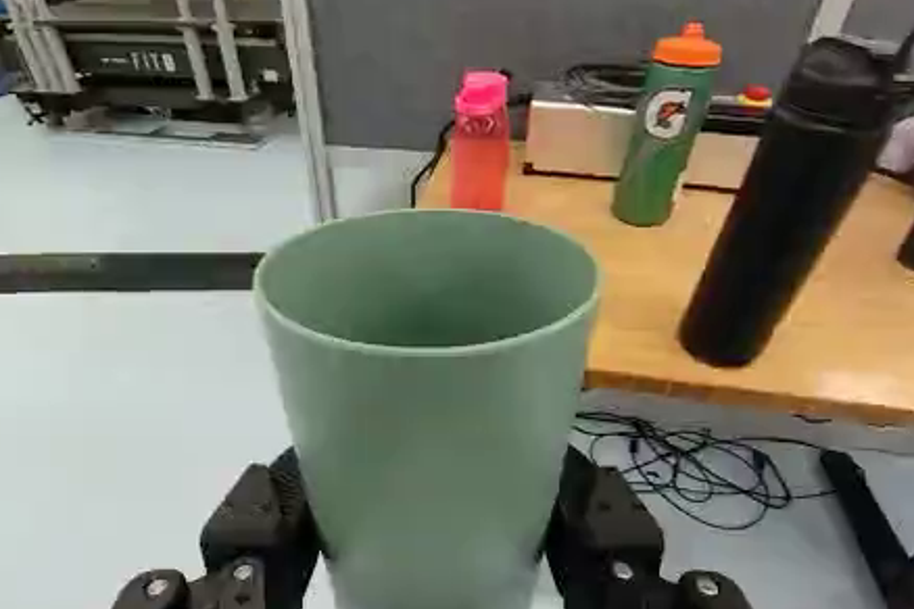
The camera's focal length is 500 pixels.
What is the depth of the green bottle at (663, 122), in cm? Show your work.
Real size ~ 7.1 cm
Opposite edges: (637, 115), (697, 132)
Size in the image = sqrt((697 - 637)**2 + (132 - 115)**2) = 62 px
Distance = focal length * real size / size in the image = 500 * 7.1 / 62 = 57.3 cm
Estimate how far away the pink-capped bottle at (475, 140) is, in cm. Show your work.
Real size ~ 6.8 cm
Opposite edges: (451, 140), (510, 140)
Size in the image = 510 - 451 = 59 px
Distance = focal length * real size / size in the image = 500 * 6.8 / 59 = 57.6 cm
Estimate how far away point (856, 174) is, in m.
0.324
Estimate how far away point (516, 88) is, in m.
0.898
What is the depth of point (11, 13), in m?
2.596
